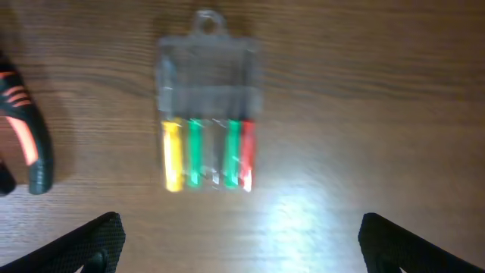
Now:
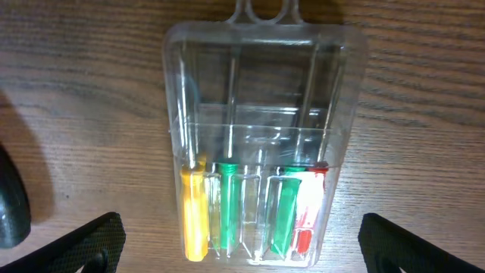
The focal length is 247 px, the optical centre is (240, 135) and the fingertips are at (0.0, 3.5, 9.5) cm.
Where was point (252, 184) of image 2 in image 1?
[209, 132]
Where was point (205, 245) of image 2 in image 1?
[180, 177]
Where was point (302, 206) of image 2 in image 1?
[240, 146]
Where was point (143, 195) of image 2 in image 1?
[138, 154]
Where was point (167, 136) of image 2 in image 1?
[154, 110]
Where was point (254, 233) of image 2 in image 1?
[213, 167]
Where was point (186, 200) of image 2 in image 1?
[166, 141]
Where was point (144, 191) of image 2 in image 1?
[138, 151]
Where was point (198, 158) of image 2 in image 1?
[175, 115]
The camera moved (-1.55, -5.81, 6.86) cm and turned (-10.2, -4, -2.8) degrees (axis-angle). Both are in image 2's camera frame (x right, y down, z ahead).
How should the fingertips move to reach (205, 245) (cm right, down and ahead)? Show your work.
Match in image 1: (180, 177)
Lens distortion: small
Corrected for the turn = (180, 177) rotated by (10.2, 4, 2.8) degrees = (198, 130)
Disparity in y = 130 - 245 = -115 px
Pixels from centre = 130 - 135 = -5 px
Depth = (focal length * move down - pixels from centre * move ahead) / disparity = (247 * (-5.81) - (-5) * 6.86) / (-115) = (-1435.07 - (-34.3)) / (-115) = -1400.77 / (-115) = 12.2 cm
Right of the camera = (x - centre x) * depth / focal length = (205 - 240) * 12.2 / 247 = -1.7 cm
Down from the camera = (y - centre y) * depth / focal length = (245 - 135) * 12.2 / 247 = 5.4 cm
Offset = (right, down, depth) - fingertips = (-1.7, 5.4, 12.2) - (0.0, 3.5, 9.5) = (-1.7, 1.9, 2.7) cm
Between the fingers? no
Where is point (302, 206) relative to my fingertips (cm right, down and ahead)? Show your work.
Match in image 1: (240, 146)
Lens distortion: small
Corrected for the turn = (240, 146) rotated by (10.2, 4, 2.8) degrees = (258, 102)
Disparity in y = 102 - 206 = -104 px
Pixels from centre = 102 - 135 = -33 px
Depth = (focal length * move down - pixels from centre * move ahead) / disparity = (247 * (-5.81) - (-33) * 6.86) / (-104) = (-1435.07 - (-226.38)) / (-104) = -1208.69 / (-104) = 11.6 cm
Right of the camera = (x - centre x) * depth / focal length = (302 - 240) * 11.6 / 247 = 2.9 cm
Down from the camera = (y - centre y) * depth / focal length = (206 - 135) * 11.6 / 247 = 3.3 cm
Offset = (right, down, depth) - fingertips = (2.9, 3.3, 11.6) - (0.0, 3.5, 9.5) = (2.9, -0.2, 2.1) cm
Between the fingers? no
